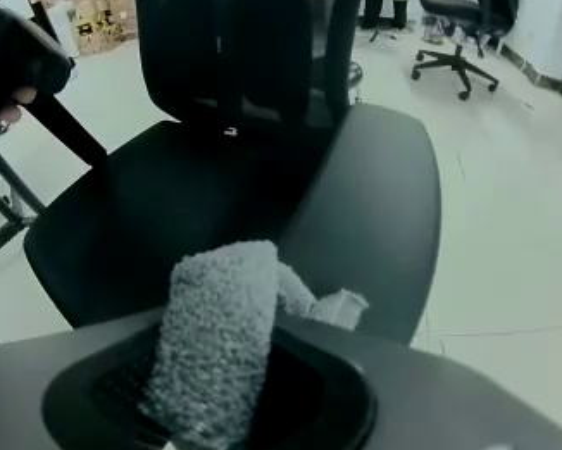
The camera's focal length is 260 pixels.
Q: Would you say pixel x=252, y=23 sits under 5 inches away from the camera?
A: no
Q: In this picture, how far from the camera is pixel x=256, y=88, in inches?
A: ~16.1 inches
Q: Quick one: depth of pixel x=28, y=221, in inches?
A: ~32.5 inches
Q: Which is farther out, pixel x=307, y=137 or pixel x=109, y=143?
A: pixel x=109, y=143
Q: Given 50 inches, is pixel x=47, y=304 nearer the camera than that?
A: yes
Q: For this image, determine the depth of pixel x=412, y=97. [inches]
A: ~58.8 inches
